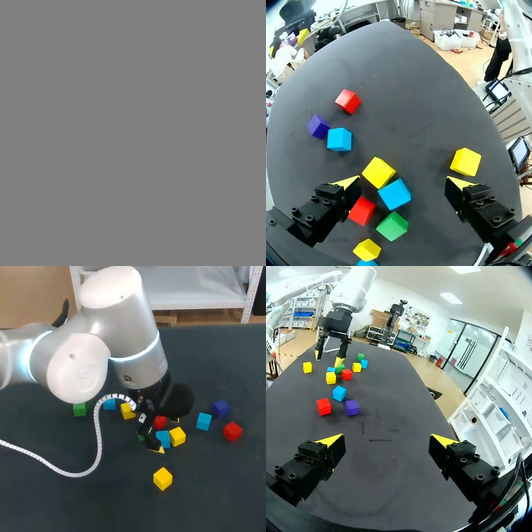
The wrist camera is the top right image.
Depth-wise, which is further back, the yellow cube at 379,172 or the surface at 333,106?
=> That's the surface at 333,106.
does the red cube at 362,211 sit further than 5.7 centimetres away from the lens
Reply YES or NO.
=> YES
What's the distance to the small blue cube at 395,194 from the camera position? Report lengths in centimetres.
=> I'd estimate 12.9 centimetres.
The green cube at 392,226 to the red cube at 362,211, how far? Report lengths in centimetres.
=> I'd say 4.5 centimetres.
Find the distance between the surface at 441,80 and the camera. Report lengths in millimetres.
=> Approximately 205 millimetres.
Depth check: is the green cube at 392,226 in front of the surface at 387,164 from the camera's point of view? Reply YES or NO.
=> YES
